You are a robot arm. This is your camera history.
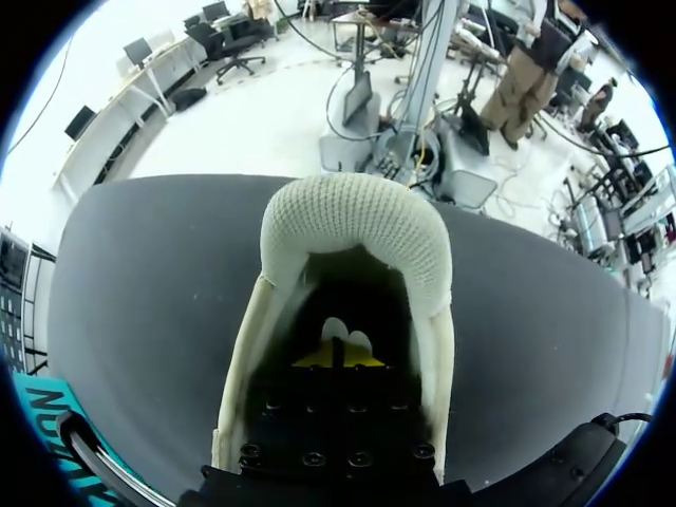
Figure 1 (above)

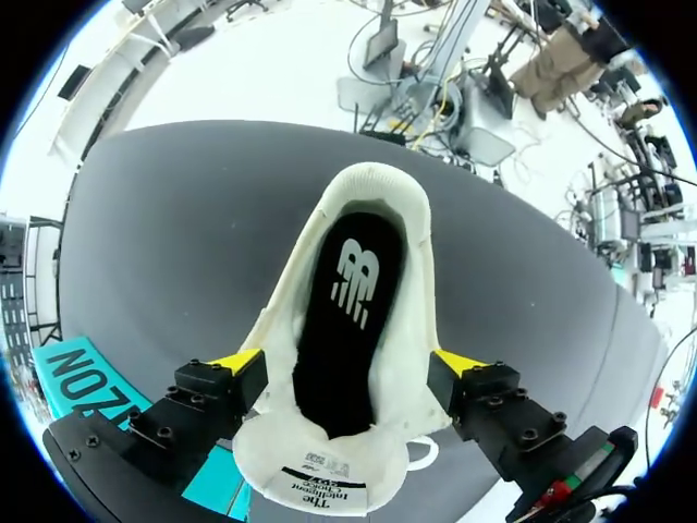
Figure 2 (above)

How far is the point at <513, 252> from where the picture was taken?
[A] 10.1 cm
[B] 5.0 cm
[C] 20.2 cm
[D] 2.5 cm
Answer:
C
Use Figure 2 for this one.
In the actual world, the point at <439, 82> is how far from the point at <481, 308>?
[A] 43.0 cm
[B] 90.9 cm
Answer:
B
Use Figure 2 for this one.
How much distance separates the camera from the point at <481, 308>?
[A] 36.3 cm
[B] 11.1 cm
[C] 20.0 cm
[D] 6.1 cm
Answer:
C
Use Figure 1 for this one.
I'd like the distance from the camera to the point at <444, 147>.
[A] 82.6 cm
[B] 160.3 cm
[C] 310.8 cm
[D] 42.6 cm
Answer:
A
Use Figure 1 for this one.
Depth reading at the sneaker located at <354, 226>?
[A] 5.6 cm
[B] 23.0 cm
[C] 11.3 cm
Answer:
A
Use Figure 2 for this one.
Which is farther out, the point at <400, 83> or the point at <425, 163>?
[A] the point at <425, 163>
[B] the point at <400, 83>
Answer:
B
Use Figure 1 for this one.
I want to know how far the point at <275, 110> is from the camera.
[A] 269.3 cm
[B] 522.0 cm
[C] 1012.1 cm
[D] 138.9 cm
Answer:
D
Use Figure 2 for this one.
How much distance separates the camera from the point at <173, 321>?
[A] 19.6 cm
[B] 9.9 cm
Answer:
A
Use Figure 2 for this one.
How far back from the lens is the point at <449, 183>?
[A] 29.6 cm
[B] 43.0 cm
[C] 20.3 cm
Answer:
C
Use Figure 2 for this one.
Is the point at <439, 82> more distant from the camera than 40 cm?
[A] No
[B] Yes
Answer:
B
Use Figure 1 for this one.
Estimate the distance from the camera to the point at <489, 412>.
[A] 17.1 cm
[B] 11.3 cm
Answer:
B
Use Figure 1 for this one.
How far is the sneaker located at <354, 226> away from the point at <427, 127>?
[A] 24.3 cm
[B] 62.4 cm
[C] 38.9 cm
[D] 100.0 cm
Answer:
D
